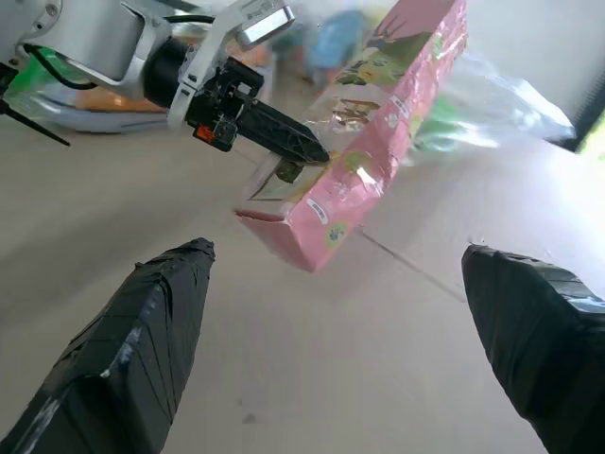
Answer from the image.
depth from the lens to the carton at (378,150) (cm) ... 27.5
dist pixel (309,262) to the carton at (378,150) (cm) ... 9.7
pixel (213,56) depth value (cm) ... 23.7
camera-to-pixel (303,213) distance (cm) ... 24.5
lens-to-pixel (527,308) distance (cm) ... 7.2
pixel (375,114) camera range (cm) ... 27.1
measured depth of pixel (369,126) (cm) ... 26.9
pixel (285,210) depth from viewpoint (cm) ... 24.2
